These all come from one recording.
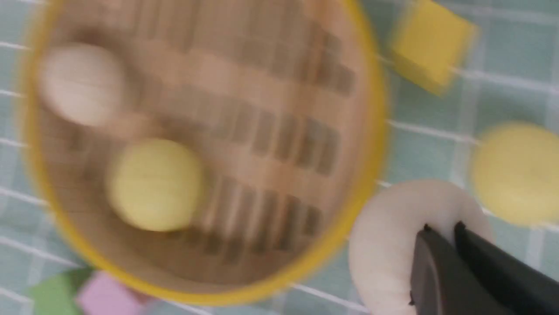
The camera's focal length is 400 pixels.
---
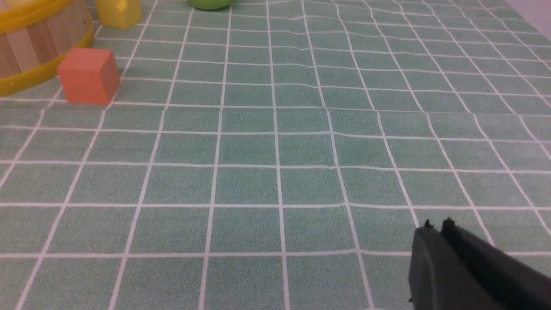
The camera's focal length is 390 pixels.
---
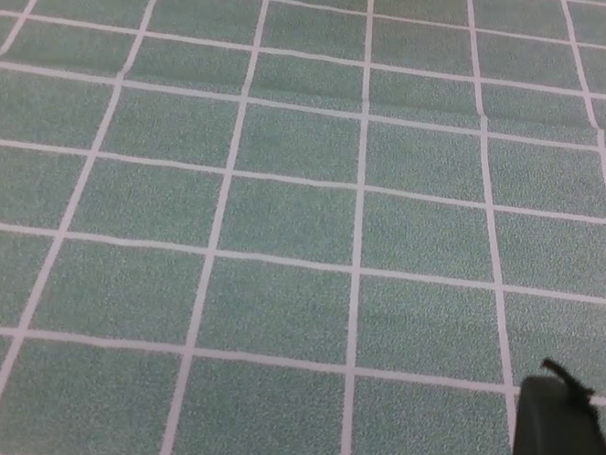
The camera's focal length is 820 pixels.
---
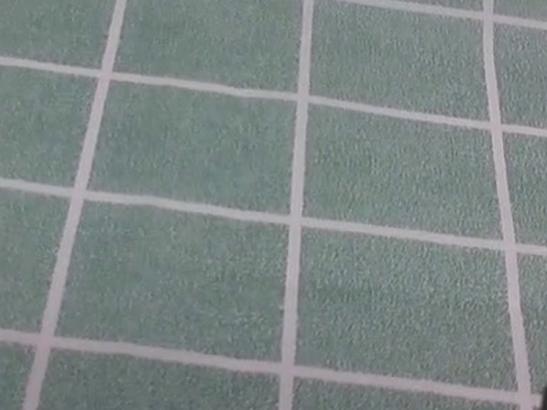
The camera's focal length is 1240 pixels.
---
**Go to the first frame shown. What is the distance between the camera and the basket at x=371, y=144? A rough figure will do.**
198 millimetres.

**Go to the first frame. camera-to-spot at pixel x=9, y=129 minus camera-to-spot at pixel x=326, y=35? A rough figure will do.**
91 millimetres.

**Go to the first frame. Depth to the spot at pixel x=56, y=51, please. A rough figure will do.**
245 millimetres.

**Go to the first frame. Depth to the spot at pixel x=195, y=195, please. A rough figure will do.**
245 millimetres.

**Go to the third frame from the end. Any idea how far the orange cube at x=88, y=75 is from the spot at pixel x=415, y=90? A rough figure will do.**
307 millimetres.

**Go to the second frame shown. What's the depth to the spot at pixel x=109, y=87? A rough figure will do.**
344 millimetres.

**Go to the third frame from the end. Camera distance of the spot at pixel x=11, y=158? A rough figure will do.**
289 millimetres.

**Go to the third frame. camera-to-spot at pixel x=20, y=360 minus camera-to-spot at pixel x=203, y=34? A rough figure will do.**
-120 millimetres.

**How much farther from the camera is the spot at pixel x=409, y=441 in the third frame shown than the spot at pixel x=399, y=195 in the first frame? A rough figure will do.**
110 millimetres.

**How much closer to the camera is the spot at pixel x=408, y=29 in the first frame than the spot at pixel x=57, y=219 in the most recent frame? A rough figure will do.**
45 millimetres.

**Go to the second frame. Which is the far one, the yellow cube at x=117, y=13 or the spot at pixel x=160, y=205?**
The yellow cube at x=117, y=13.

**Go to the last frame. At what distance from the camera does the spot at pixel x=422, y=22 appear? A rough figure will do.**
331 millimetres.

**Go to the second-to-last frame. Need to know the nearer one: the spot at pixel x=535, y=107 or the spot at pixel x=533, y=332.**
The spot at pixel x=533, y=332.

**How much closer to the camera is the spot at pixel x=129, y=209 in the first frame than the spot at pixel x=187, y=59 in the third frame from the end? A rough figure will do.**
182 millimetres.

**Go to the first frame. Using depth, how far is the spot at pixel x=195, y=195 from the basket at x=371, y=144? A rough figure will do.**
113 millimetres.

